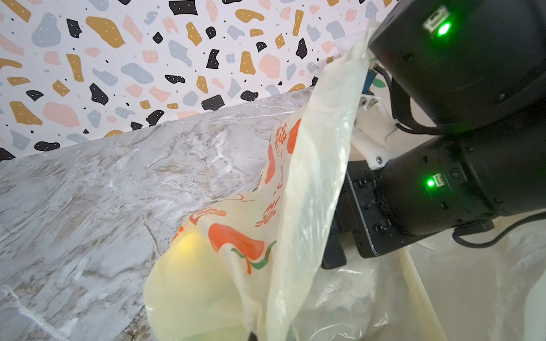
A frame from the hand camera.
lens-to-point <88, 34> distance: 47.9 cm
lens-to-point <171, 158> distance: 46.1 cm
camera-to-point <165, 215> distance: 34.9 cm
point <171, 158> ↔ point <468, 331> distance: 49.5 cm
